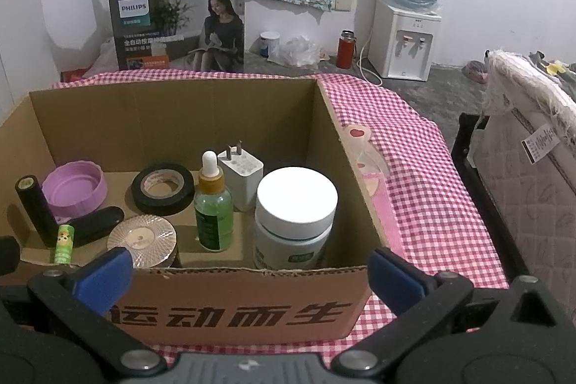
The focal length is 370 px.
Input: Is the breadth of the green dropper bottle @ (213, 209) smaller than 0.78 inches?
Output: no
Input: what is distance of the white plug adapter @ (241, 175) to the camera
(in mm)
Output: about 341 millimetres
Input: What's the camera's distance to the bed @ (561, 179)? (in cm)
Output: about 44.3 centimetres
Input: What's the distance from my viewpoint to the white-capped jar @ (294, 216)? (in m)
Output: about 0.213 metres
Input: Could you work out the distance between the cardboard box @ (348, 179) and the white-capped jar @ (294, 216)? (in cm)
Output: about 6.7 centimetres
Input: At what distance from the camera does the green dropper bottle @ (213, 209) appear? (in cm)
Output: about 29.2 centimetres
